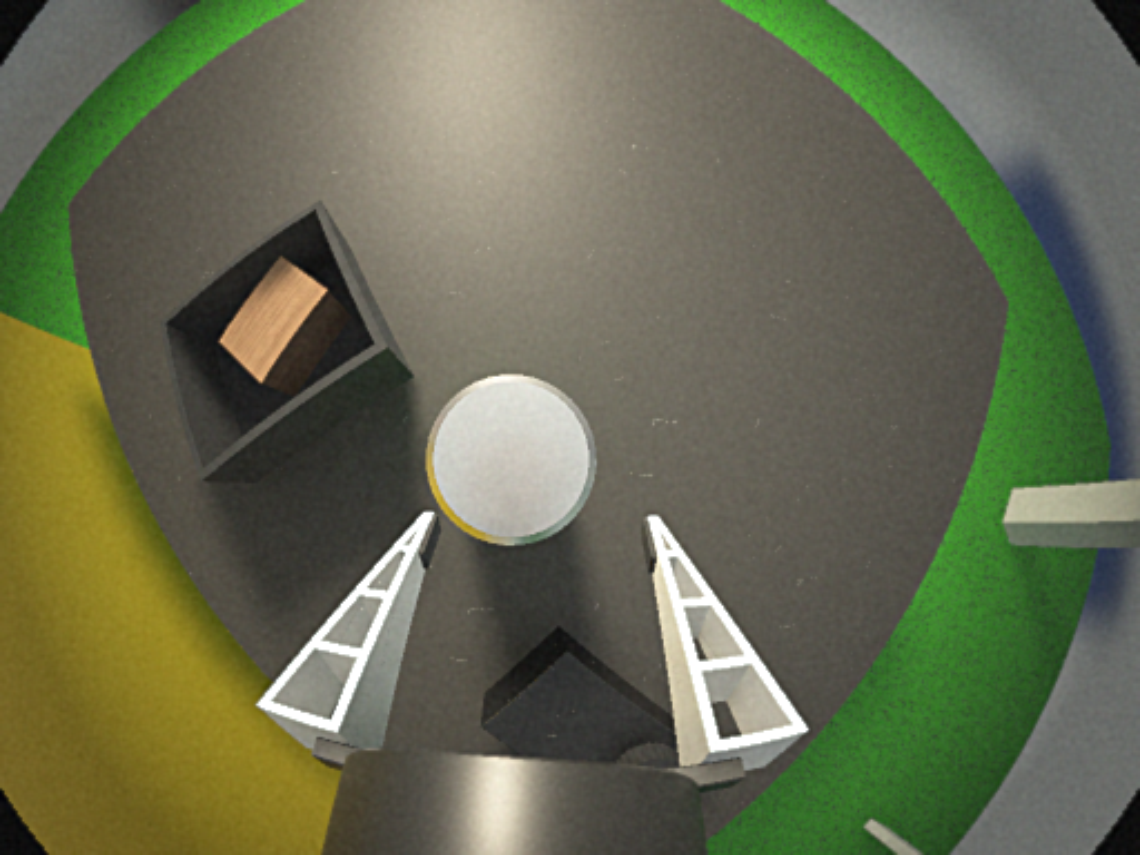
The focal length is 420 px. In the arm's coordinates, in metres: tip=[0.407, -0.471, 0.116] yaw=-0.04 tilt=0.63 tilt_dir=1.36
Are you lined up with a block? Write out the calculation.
Block: at (286, 328)
Spot straight below the gripper: (536, 521)
Gap right in the image ≈ -0.164 m
Gap up in the image ≈ 0.108 m
Image right, in the arm's axes = (cos(yaw), sin(yaw)) = (cos(-0.04), sin(-0.04)) = (0.999, -0.040)
Image up, in the arm's axes = (-sin(yaw), cos(yaw)) = (0.040, 0.999)
Move = gap right × image right + gap up × image up = -0.164 × (0.999, -0.040) + 0.108 × (0.040, 0.999) = (-0.160, 0.114) m
New position = tip + move = (0.407, -0.471) + (-0.160, 0.114) = (0.247, -0.357) m
Distance to move = √((-0.160)² + 0.114²) = 0.196 m
Lined up (within 0.02 m)? 0.196 ≥ 0.02, so no
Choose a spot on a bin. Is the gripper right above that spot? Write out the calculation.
Bin: at (237, 395)
Spot straight below the gripper: (536, 521)
Gap right in the image ≈ -0.236 m
Gap up in the image ≈ 0.073 m
Image right, in the arm's axes = (cos(yaw), sin(yaw)) = (cos(-0.04), sin(-0.04)) = (0.999, -0.040)
Image up, in the arm's axes = (-sin(yaw), cos(yaw)) = (0.040, 0.999)
Move = gap right × image right + gap up × image up = -0.236 × (0.999, -0.040) + 0.073 × (0.040, 0.999) = (-0.233, 0.082) m
New position = tip + move = (0.407, -0.471) + (-0.233, 0.082) = (0.174, -0.389) m
Distance to move = √((-0.233)² + 0.082²) = 0.247 m
Lined up (within 0.02 m)? 0.247 ≥ 0.02, so no
